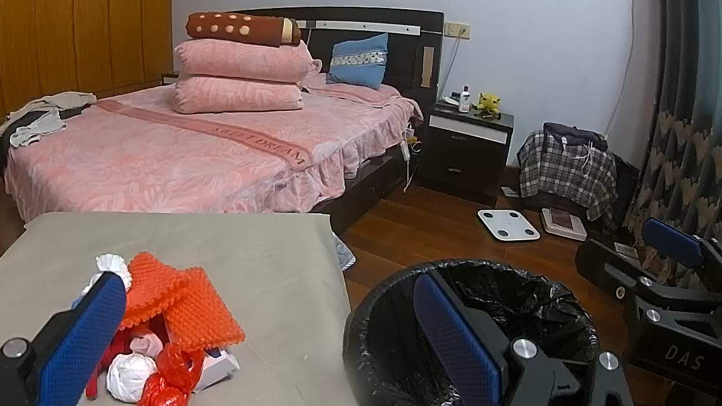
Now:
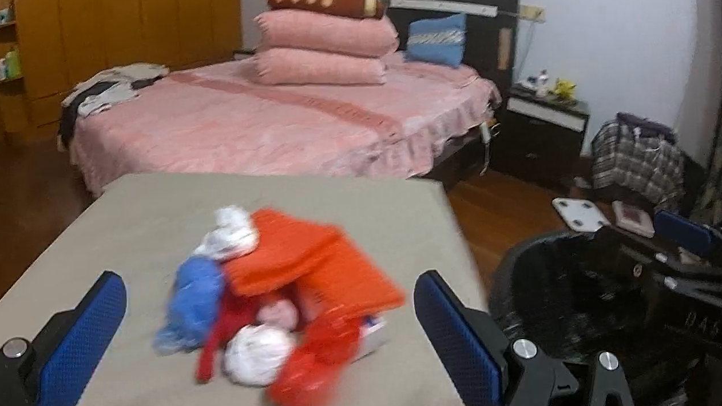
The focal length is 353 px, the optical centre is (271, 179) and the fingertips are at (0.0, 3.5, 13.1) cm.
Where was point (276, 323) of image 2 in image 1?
[142, 353]
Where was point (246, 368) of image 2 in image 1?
[120, 388]
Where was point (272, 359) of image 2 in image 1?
[138, 381]
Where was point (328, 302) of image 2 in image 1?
[176, 337]
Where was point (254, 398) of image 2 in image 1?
out of view
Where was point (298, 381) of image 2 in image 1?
[151, 400]
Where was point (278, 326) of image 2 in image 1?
[144, 354]
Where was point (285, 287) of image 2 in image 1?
[148, 323]
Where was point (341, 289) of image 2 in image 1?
[188, 327]
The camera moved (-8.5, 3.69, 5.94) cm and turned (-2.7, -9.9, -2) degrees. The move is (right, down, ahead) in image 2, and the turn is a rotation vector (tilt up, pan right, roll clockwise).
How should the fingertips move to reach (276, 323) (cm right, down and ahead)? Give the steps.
Same point in image 1: (142, 353)
Lens distortion: too large to triangulate
Depth ≈ 28.5 cm
Right of the camera ≈ 0.4 cm
Down from the camera ≈ 12.4 cm
Offset = (right, down, depth) - fingertips = (0.4, 12.4, 28.5) - (0.0, 3.5, 13.1) = (0.4, 8.9, 15.4) cm
Is that point where the fingertips would close? no
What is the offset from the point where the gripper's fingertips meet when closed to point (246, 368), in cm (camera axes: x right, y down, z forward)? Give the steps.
Same point in image 1: (120, 388)
Lens distortion: too large to triangulate
Depth ≈ 25.0 cm
Right of the camera ≈ -2.0 cm
Down from the camera ≈ 15.0 cm
Offset = (right, down, depth) - fingertips = (-2.0, 15.0, 25.0) - (0.0, 3.5, 13.1) = (-2.0, 11.5, 11.9) cm
Is that point where the fingertips would close? no
